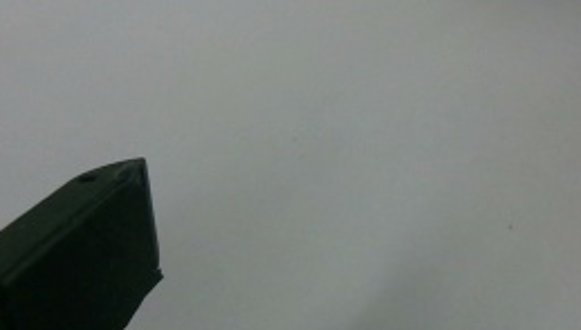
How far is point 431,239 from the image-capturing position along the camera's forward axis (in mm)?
183

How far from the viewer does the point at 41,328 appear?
0.208 feet

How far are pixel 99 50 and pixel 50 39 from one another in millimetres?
29

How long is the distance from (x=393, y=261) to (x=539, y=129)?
101 mm

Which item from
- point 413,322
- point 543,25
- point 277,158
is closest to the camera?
point 413,322

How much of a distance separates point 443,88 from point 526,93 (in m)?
0.04

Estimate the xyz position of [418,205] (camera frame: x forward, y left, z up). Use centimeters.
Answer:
(19.3, -5.2, -1.6)

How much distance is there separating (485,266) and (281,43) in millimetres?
154

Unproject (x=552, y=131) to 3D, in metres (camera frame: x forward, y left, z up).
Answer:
(0.214, -0.123, 0.015)

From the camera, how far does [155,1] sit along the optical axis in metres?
0.29

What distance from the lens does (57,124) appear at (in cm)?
22.8

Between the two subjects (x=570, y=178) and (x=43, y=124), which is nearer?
(x=570, y=178)

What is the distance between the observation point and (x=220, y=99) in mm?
236

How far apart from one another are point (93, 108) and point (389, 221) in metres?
0.14

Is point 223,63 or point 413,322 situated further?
point 223,63

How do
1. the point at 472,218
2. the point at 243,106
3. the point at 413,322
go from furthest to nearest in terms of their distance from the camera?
the point at 243,106, the point at 472,218, the point at 413,322

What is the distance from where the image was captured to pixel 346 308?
0.17 m

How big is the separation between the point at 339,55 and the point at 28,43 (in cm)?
16.0

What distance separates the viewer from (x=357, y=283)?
6.86 inches

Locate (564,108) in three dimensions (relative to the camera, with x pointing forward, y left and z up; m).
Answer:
(0.223, -0.134, 0.027)

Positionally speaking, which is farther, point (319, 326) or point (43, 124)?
point (43, 124)

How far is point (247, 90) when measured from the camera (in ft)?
0.78

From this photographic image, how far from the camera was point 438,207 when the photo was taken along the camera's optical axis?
0.19 meters
